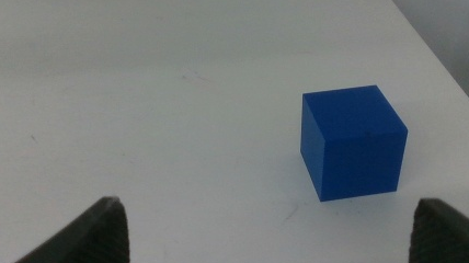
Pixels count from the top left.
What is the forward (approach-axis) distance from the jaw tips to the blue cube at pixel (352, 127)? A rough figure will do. 17 centimetres.
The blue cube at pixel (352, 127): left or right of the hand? Right.
